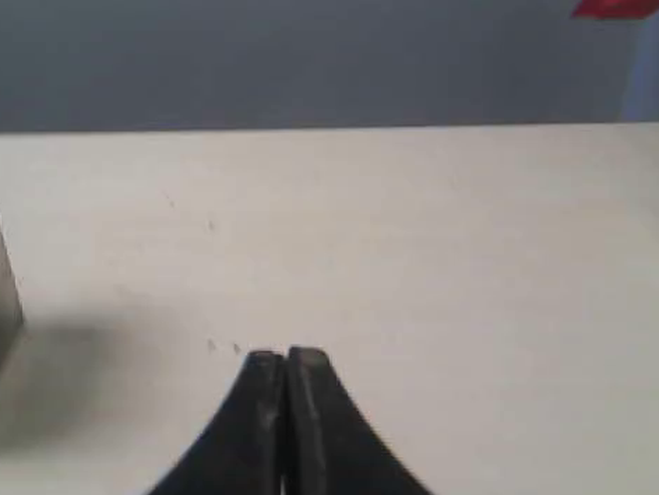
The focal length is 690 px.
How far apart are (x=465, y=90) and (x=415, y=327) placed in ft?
1.919

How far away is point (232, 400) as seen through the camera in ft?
0.318

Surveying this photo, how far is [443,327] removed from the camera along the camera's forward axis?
0.433m

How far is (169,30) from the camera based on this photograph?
0.899 metres

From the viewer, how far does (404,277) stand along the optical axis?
0.476 meters

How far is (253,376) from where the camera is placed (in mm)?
104

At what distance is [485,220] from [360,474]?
475 mm

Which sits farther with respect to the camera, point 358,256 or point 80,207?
point 80,207

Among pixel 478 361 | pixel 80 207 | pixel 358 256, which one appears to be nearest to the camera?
pixel 478 361

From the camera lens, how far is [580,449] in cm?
35.8

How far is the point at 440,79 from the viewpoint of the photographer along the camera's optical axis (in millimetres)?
931

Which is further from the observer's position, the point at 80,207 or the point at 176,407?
the point at 80,207

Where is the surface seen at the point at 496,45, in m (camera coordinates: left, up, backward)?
(-0.218, 0.264, -0.906)

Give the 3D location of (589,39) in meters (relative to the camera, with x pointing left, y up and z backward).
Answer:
(-0.333, 0.266, -0.897)

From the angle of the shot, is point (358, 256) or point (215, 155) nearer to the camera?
point (358, 256)

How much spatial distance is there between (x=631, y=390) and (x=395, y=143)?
1.085 feet

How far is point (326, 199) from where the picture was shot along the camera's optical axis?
1.848 feet

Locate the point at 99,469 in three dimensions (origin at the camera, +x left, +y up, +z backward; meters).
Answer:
(0.114, -0.110, -0.344)

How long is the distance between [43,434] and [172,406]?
6.7 centimetres

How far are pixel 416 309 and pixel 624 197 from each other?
0.760ft

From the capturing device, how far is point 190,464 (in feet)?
0.266

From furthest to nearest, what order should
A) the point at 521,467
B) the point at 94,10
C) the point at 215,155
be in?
the point at 94,10 → the point at 215,155 → the point at 521,467

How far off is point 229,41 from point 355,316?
0.584 m
